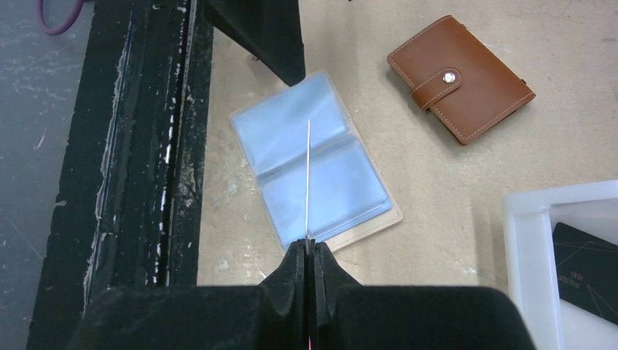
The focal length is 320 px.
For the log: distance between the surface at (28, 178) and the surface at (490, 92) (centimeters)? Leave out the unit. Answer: 43.8
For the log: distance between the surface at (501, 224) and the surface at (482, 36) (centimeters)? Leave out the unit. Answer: 17.4
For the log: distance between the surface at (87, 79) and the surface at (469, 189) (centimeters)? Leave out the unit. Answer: 39.5
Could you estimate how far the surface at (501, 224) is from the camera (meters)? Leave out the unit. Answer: 0.251
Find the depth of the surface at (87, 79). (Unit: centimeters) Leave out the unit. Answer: 33.3
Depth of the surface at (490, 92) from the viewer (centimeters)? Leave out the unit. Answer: 25.6
